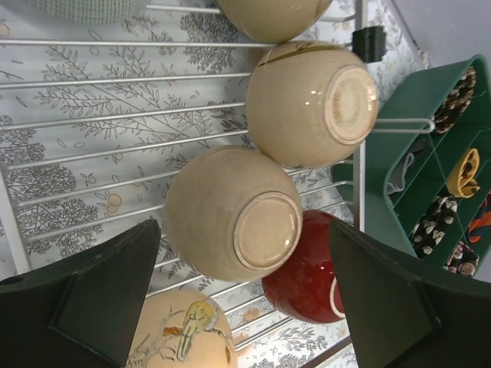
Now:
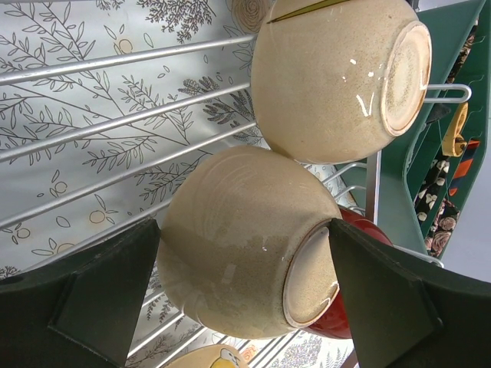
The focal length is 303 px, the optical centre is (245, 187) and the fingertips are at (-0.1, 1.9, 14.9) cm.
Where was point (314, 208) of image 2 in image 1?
[267, 182]
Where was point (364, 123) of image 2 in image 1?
[314, 129]
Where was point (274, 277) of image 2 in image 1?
[229, 221]
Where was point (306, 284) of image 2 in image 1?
[259, 238]
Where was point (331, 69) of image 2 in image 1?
[290, 92]
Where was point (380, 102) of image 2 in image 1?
[324, 114]
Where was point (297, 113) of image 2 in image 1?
[271, 122]
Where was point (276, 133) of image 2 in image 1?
[260, 136]
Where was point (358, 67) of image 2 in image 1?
[307, 90]
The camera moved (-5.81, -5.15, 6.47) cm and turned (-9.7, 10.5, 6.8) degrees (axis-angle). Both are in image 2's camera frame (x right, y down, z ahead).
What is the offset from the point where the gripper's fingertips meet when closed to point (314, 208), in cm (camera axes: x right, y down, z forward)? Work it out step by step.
Match in image 1: (267, 182)
Lens distortion: small
With the camera's turn undone = (267, 182) rotated by (9.7, -10.5, -6.8) degrees = (207, 131)
Parallax in x = 207 − 314 = -107 px
Pixels from centre = 207 − 245 = -38 px
Depth = (focal length × move right − pixels from centre × move ahead) / parallax = (303 × (-5.81) − (-38) × 6.47) / (-107) = (-1760.43 − (-245.86)) / (-107) = -1514.57 / (-107) = 14.2 cm
Right of the camera = (x − centre x) × depth / focal length = (314 − 245) × 14.2 / 303 = 3.2 cm
Down from the camera = (y − centre y) × depth / focal length = (208 − 187) × 14.2 / 303 = 1.0 cm
From the fingertips = (right, down, depth) − fingertips = (3.2, 1.0, 14.2) − (-0.1, 1.9, 14.9) = (3.3, -0.9, -0.7) cm
Between the fingers? maybe
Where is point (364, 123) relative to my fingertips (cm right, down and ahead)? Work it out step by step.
Match in image 1: (314, 129)
Lens distortion: small
With the camera's turn undone = (314, 129) rotated by (9.7, -10.5, -6.8) degrees = (249, 71)
Parallax in x = 249 − 364 = -115 px
Pixels from centre = 249 − 245 = 4 px
Depth = (focal length × move right − pixels from centre × move ahead) / parallax = (303 × (-5.81) − 4 × 6.47) / (-115) = (-1760.43 − 25.88) / (-115) = -1786.31 / (-115) = 15.5 cm
Right of the camera = (x − centre x) × depth / focal length = (364 − 245) × 15.5 / 303 = 6.1 cm
Down from the camera = (y − centre y) × depth / focal length = (123 − 187) × 15.5 / 303 = -3.3 cm
From the fingertips = (right, down, depth) − fingertips = (6.1, -3.3, 15.5) − (-0.1, 1.9, 14.9) = (6.2, -5.2, 0.6) cm
Between the fingers? no
